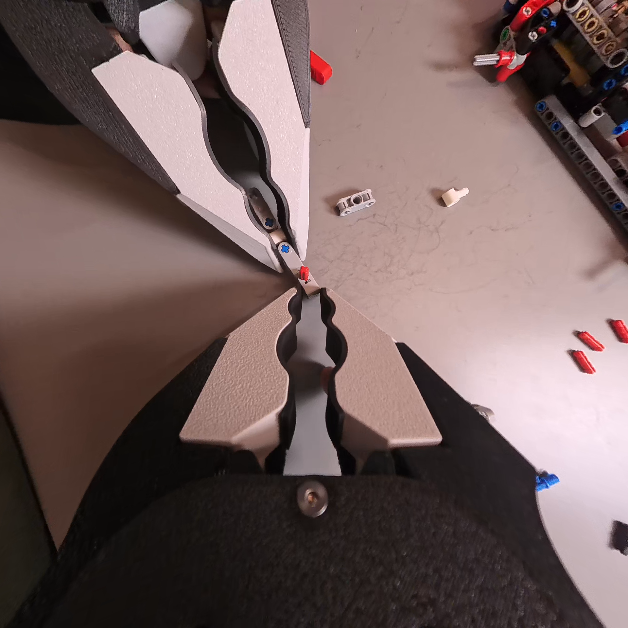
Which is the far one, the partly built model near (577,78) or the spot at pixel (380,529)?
the partly built model near (577,78)
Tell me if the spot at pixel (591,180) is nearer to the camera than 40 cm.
yes
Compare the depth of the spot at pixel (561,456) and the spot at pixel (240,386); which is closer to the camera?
the spot at pixel (240,386)
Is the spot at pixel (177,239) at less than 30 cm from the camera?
yes
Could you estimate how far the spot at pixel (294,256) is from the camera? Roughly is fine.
14 cm
